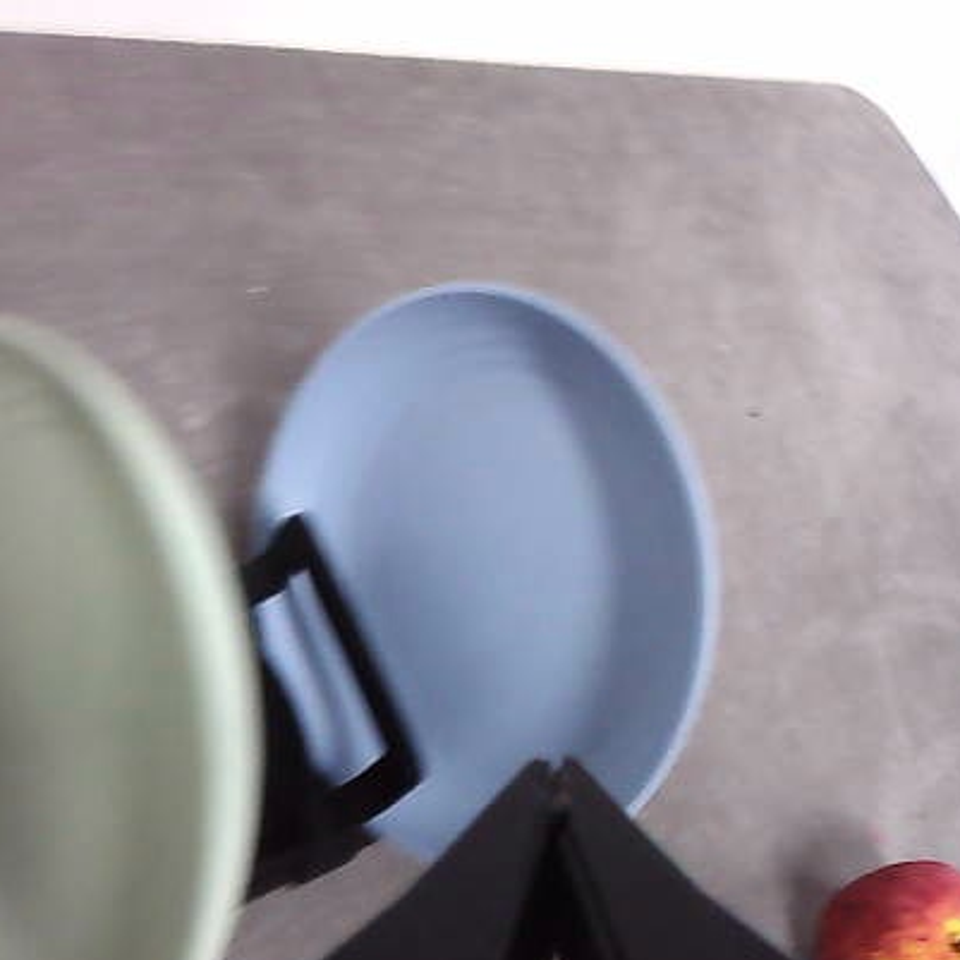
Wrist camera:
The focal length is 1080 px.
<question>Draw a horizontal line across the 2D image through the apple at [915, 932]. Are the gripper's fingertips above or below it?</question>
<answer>Above.</answer>
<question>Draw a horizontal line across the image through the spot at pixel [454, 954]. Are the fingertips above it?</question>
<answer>Yes.</answer>
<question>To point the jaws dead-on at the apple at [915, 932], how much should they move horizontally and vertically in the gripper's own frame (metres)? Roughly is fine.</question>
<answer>Right by 0.15 m / down by 0.22 m.</answer>
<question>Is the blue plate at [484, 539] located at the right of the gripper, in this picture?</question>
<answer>No.</answer>
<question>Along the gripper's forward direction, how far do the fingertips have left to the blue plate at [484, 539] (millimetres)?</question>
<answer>262 mm.</answer>
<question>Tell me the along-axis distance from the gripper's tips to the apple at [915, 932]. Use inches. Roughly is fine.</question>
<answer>10 in.</answer>
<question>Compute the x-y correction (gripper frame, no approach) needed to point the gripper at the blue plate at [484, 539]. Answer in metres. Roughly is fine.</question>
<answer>Left by 0.02 m / down by 0.05 m.</answer>
